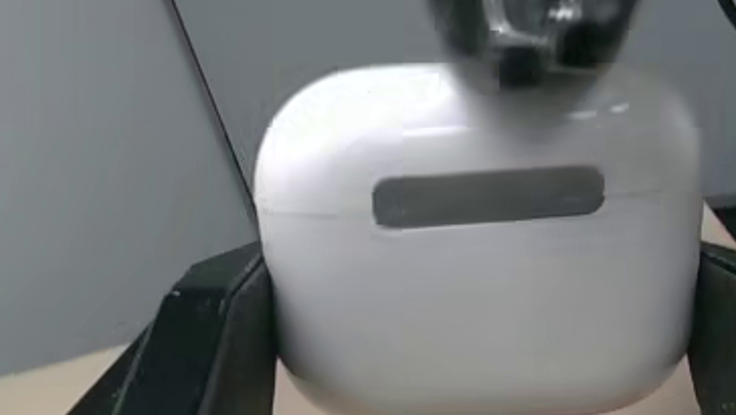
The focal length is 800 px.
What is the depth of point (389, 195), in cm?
8.4
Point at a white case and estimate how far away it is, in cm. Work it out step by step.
Pixel: (427, 316)
Edge pixels: (263, 244), (696, 244)
Apparent size = 696 - 263 = 433 px
Physical size: about 4.7 cm
Distance = focal length * physical size / apparent size = 800 * 4.7 / 433 = 8.7 cm
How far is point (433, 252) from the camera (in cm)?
8.6
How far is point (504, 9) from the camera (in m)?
0.068
